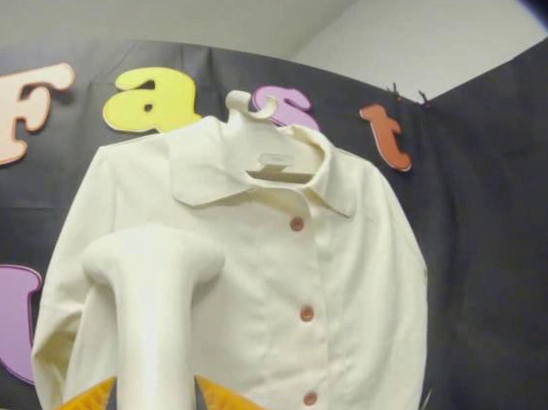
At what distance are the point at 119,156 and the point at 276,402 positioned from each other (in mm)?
311

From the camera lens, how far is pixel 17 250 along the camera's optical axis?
1.531ft

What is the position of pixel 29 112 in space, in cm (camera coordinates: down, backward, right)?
(-27.3, -55.2, -52.4)

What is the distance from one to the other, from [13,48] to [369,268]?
1.057 m

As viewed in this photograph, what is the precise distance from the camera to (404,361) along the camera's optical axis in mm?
328

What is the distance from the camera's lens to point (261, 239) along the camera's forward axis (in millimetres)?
303

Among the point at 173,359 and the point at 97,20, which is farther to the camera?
the point at 97,20

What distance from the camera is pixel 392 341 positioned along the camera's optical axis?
0.332 m

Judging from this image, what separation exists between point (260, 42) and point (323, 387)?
8.107 ft

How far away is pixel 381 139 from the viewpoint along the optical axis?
1.031 metres

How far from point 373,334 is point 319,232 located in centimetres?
14.2

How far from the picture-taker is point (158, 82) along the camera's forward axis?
747mm

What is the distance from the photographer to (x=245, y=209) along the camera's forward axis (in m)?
0.309

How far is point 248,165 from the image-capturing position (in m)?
0.335

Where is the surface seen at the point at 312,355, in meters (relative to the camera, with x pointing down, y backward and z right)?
(0.158, -0.274, 0.046)

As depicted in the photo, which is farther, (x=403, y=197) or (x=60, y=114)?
(x=403, y=197)

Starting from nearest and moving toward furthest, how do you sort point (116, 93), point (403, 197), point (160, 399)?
point (160, 399) < point (116, 93) < point (403, 197)

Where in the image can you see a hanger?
(257,120)
